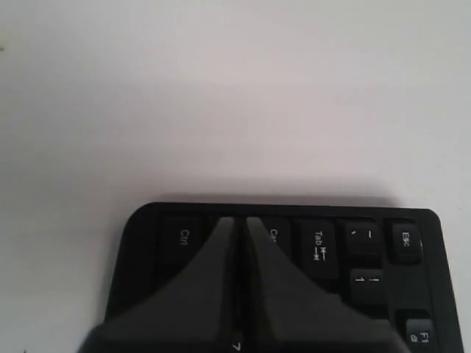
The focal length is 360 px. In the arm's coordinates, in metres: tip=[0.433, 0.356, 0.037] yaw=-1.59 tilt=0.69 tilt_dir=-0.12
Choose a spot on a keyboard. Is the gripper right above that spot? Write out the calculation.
Keyboard: at (319, 246)
Where the gripper would land: (227, 269)
Gap right in the picture ≈ 0.037 m
Gap up in the picture ≈ 0.010 m
Picture right, in the arm's axes = (cos(yaw), sin(yaw)) = (cos(-1.59), sin(-1.59)) = (-0.019, -1.000)
Picture up, in the arm's axes = (-sin(yaw), cos(yaw)) = (1.000, -0.019)
Move = gap right × picture right + gap up × picture up = 0.037 × (-0.019, -1.000) + 0.010 × (1.000, -0.019) = (0.009, -0.037) m
Goal = tip + move = (0.433, 0.356) + (0.009, -0.037) = (0.442, 0.319) m
Distance to move = √(0.009² + (-0.037)²) = 0.038 m
Lined up (within 0.02 m)? 0.038 ≥ 0.02, so no
